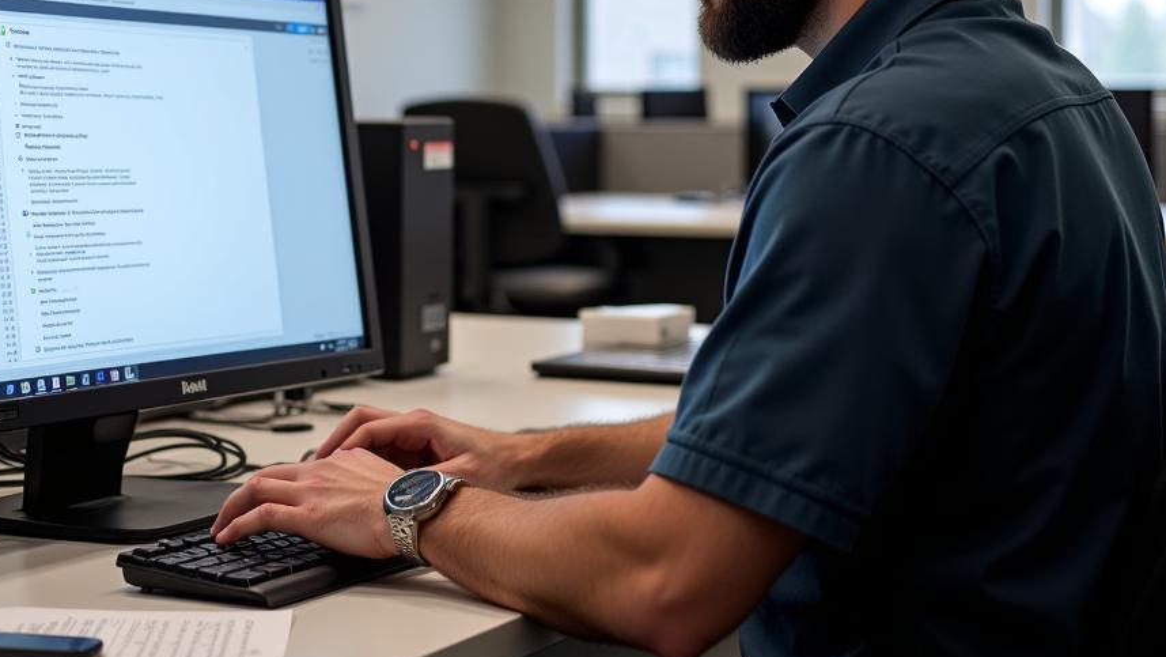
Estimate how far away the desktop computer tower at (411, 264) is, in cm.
199.3
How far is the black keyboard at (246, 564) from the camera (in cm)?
111.7
